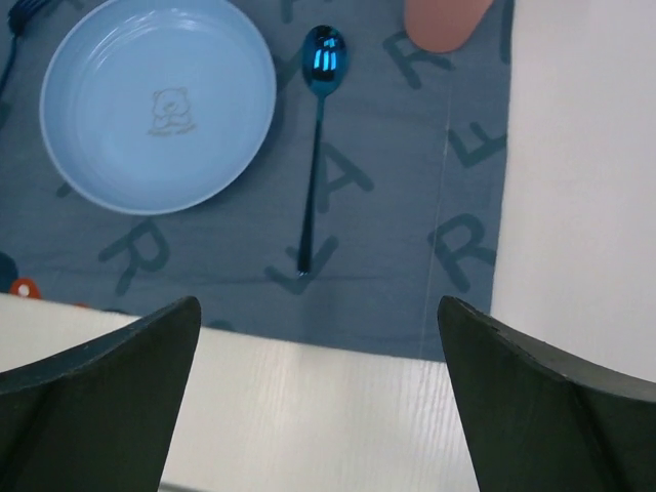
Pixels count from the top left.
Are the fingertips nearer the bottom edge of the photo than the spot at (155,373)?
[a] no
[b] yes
[a] no

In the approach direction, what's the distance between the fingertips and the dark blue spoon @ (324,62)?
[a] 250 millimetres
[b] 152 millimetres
[a] 250 millimetres

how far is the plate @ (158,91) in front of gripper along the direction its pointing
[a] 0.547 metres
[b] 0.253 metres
[b] 0.253 metres

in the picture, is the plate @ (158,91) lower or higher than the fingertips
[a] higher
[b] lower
[a] higher

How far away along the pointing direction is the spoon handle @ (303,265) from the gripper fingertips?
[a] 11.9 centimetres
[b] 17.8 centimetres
[a] 11.9 centimetres

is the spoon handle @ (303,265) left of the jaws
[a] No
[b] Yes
[b] Yes

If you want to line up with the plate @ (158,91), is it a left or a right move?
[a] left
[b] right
[a] left

